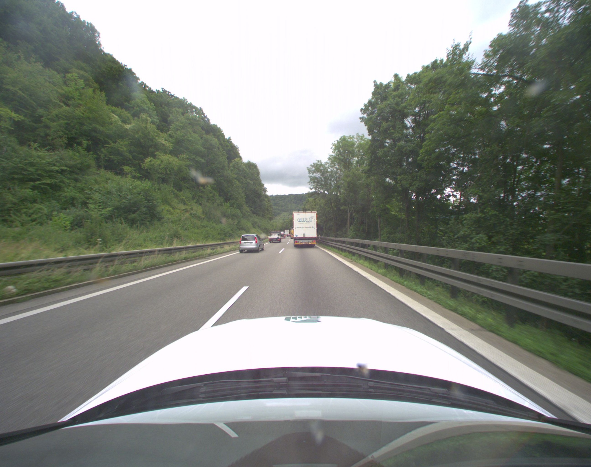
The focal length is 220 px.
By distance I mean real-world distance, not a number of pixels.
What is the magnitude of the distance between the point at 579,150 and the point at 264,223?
6699cm

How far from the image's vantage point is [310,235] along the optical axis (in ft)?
74.9

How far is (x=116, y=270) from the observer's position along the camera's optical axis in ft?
26.7

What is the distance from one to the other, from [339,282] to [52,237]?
16.6m

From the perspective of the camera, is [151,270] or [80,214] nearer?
[151,270]

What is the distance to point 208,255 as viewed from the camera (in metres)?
16.0

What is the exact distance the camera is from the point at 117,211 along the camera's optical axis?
73.3 feet

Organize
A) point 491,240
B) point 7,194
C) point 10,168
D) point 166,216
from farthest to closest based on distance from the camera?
point 166,216 → point 10,168 → point 7,194 → point 491,240

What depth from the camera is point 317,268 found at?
31.3ft

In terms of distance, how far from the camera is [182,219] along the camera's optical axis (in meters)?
30.0

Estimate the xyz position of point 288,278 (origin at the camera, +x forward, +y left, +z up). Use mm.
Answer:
(7380, 362, -1532)

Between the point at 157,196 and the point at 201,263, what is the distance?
2176cm

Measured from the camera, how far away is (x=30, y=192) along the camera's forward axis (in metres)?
18.0

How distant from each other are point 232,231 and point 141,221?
42.2ft

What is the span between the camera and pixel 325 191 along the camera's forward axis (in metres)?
41.8

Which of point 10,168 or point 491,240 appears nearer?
point 491,240

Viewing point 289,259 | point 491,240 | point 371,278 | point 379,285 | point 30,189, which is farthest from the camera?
point 30,189

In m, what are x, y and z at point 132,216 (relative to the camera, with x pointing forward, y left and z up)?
(22.65, 17.14, 1.54)

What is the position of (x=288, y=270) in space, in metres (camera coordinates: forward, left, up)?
(8.94, 0.45, -1.54)

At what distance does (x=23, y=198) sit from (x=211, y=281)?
22.6 m

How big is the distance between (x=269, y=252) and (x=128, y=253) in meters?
9.83

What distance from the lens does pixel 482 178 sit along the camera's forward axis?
9.08 metres

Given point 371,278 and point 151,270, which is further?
point 151,270
